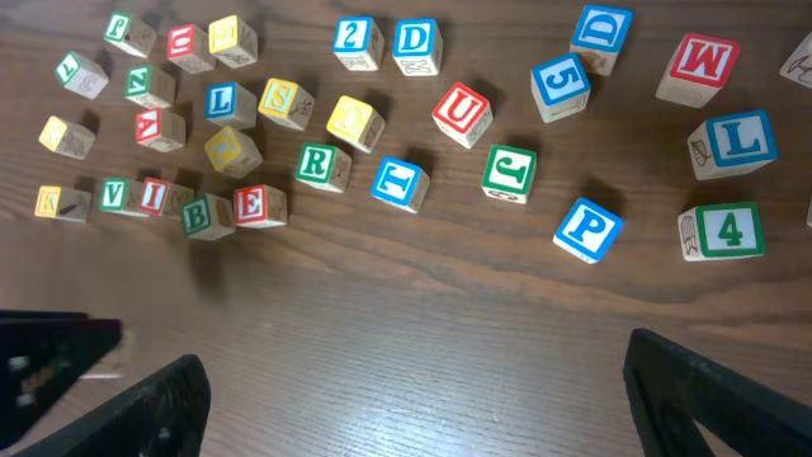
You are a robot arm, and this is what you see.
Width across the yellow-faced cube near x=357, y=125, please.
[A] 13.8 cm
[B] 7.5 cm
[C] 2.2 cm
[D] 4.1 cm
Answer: [D]
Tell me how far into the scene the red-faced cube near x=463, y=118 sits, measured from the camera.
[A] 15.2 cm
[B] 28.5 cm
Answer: [B]
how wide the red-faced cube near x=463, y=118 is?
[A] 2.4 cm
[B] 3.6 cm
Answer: [B]
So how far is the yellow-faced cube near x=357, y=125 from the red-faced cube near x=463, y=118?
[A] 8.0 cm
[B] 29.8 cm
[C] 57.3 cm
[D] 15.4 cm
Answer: [A]
